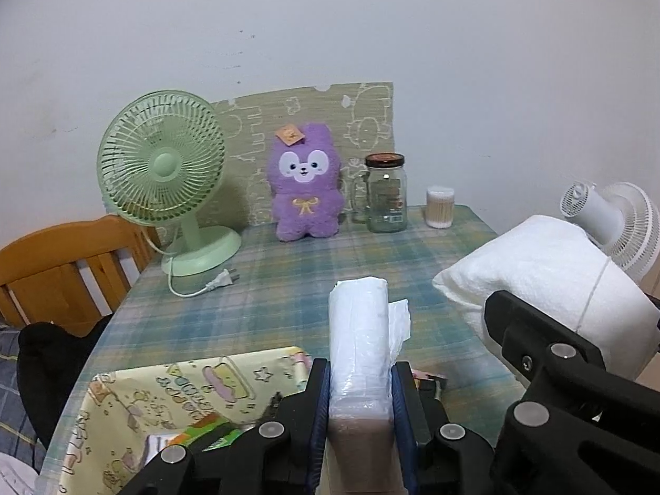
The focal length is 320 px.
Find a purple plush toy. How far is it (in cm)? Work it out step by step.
Pixel: (305, 186)
Edge pixels: (270, 185), (338, 178)
Size in pixels = sqrt((338 - 270)**2 + (185 - 178)**2) = 68 px
Actual size ~ 12.8 cm
Distance from the camera = focal length * actual size / size in pixels = 320 * 12.8 / 68 = 60.2 cm
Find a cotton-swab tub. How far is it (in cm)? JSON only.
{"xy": [439, 208], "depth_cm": 59.4}
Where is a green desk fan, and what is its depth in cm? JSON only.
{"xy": [164, 180], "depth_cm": 39.5}
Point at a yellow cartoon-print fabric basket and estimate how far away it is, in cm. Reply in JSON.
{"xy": [107, 422], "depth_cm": 19.7}
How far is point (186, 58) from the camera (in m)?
0.452
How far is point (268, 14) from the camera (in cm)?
43.6
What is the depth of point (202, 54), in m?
0.457
